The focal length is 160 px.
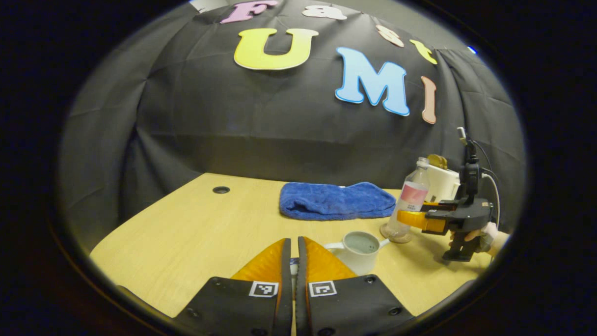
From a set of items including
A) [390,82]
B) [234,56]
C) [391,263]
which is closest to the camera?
[391,263]

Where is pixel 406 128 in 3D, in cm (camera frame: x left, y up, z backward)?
(-51.8, 21.6, -60.3)

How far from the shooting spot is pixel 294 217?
1.226ft

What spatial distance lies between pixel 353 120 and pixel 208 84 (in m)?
0.600

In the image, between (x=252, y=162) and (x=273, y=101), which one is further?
(x=252, y=162)

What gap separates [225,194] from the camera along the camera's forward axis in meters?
0.448

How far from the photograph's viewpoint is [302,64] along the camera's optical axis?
504 mm

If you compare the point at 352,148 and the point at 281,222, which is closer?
the point at 281,222

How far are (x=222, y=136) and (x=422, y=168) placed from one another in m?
0.635

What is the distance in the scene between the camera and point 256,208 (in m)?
0.403

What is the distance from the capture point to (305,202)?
1.265 ft

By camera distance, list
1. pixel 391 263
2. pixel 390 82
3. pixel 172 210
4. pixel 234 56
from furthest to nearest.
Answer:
1. pixel 390 82
2. pixel 234 56
3. pixel 172 210
4. pixel 391 263

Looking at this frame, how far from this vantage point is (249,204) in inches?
16.50

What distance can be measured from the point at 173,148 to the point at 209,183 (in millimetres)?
257

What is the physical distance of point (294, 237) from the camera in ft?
0.983

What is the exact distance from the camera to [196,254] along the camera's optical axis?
0.622 feet

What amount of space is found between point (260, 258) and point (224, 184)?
48.5cm

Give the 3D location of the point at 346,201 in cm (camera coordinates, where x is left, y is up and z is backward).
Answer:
(-14.0, -10.8, -42.8)

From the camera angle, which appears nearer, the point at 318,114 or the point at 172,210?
the point at 172,210

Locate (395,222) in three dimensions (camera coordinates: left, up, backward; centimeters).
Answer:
(-22.8, -14.3, -29.6)

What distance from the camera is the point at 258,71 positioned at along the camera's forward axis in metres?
0.481

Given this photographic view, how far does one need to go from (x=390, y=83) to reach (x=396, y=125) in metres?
0.231

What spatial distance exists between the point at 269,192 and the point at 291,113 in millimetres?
337
